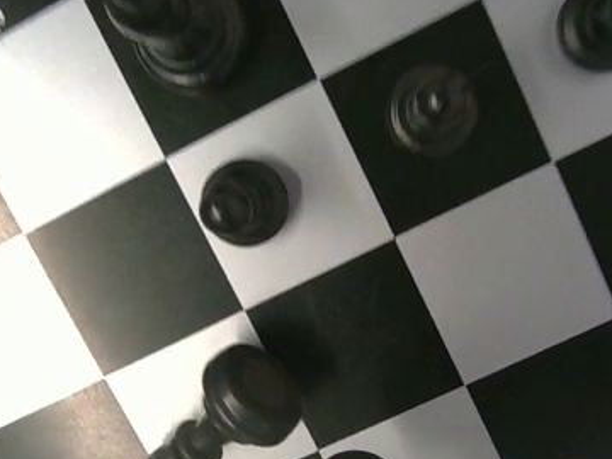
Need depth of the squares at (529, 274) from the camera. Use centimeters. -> Roughly 12.1cm from the viewpoint.
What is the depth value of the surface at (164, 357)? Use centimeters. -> 13.0cm.
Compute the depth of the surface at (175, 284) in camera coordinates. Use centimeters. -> Roughly 12.8cm from the viewpoint.
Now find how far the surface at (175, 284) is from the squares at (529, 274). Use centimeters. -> They're about 6.6cm apart.
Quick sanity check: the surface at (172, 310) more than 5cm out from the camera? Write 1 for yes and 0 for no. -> 1
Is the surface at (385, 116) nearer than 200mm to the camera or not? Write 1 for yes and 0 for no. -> 1
